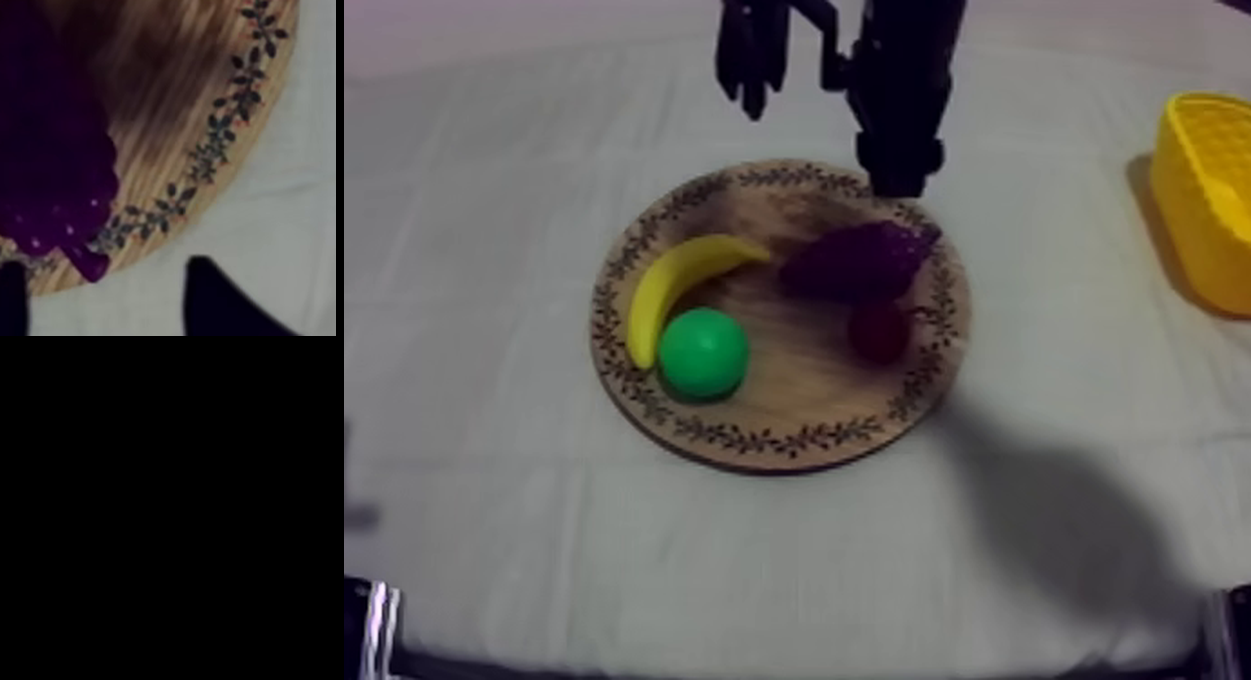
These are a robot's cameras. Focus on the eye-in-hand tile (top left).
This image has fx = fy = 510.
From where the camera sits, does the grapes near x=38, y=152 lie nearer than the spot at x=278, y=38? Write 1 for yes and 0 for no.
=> 1
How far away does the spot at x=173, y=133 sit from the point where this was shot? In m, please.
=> 0.248 m.
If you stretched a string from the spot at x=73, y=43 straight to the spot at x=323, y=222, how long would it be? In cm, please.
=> 19.0 cm.
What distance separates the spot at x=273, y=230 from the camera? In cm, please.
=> 30.0 cm.
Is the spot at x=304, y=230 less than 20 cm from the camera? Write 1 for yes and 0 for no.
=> 0
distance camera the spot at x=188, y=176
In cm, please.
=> 25.7 cm.
